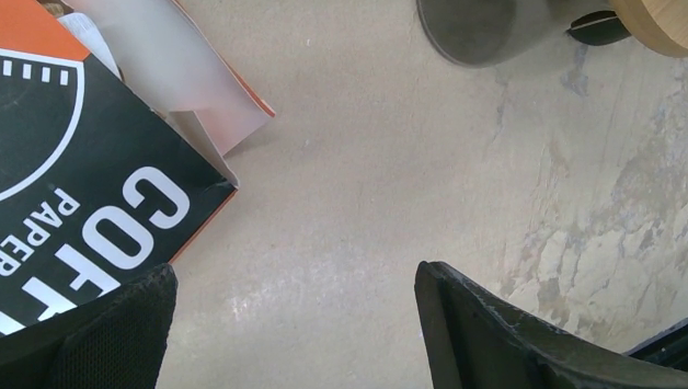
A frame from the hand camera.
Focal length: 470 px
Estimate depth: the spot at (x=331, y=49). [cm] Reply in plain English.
The estimated depth of the spot at (x=331, y=49) from the camera is 27.6 centimetres.

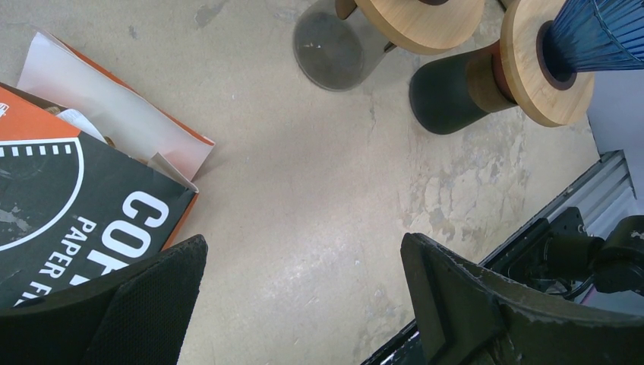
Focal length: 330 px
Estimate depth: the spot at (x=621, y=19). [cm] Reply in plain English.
The estimated depth of the spot at (x=621, y=19) from the camera is 23.2 centimetres.

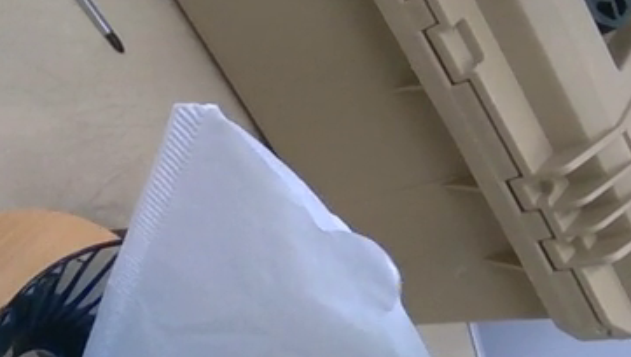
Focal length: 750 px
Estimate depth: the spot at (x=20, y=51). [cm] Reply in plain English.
The estimated depth of the spot at (x=20, y=51) from the camera is 41.4 centimetres.

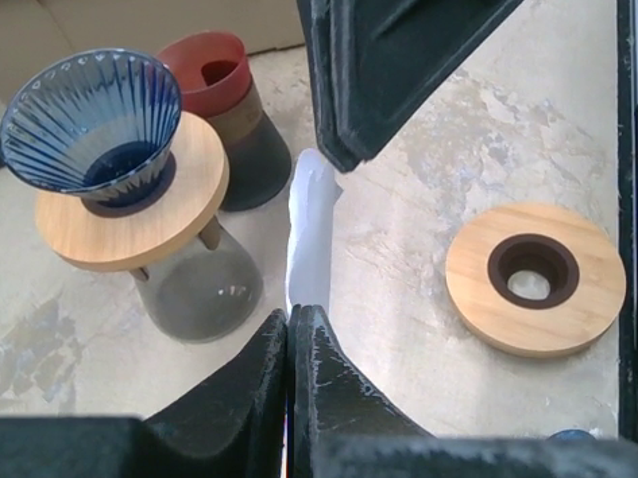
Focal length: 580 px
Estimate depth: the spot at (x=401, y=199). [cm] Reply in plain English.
The estimated depth of the spot at (x=401, y=199) from the camera is 48.7 centimetres.

